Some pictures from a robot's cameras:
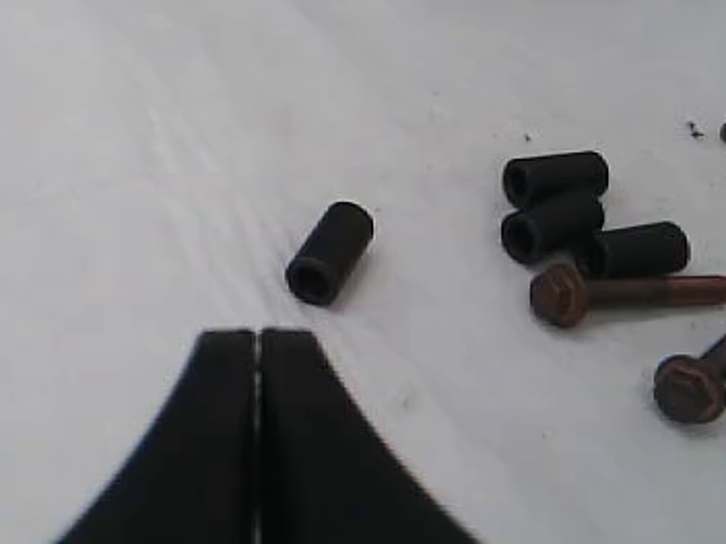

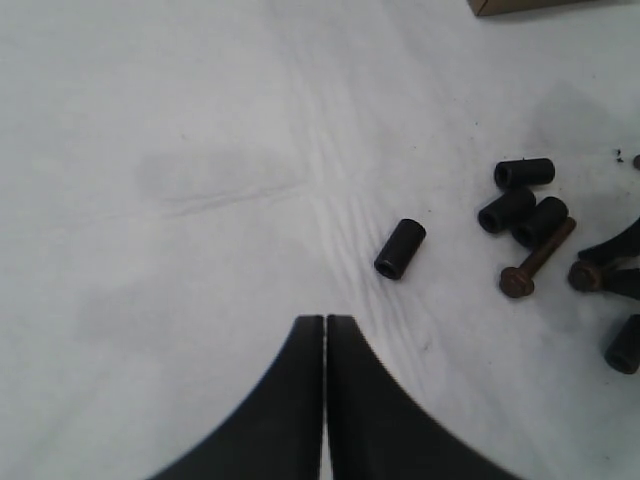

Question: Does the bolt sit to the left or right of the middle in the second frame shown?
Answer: Right

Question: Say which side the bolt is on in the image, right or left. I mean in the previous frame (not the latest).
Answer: Right

